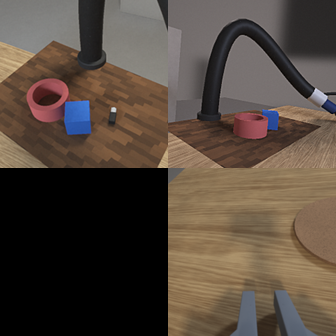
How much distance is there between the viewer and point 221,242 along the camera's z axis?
15.4 centimetres

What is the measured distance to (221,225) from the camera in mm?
172

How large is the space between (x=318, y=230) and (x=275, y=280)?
6.7 cm

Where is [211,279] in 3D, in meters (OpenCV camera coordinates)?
(-0.038, 0.026, 0.126)

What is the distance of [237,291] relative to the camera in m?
0.115

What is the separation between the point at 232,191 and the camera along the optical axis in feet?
0.720

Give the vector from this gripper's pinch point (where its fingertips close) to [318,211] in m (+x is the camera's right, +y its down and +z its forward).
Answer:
(0.064, -0.077, 0.054)

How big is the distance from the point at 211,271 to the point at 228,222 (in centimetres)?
7.0

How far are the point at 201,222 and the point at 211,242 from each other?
0.144 feet

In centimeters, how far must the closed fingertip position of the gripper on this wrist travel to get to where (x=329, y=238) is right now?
8.4

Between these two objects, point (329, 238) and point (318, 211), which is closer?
point (329, 238)

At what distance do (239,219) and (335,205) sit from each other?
11.1cm

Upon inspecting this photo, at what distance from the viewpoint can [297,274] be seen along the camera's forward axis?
11.6 cm

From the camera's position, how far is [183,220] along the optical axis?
19.3 centimetres

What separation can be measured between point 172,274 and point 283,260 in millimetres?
112

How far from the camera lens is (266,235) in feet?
0.485

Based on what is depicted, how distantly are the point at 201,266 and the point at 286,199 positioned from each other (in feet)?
0.450

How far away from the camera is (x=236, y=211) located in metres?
0.183

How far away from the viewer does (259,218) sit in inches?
6.58

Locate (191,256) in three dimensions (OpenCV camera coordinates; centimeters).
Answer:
(-6.8, 0.4, 14.8)

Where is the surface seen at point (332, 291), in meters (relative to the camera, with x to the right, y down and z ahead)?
(0.060, 0.030, 0.103)
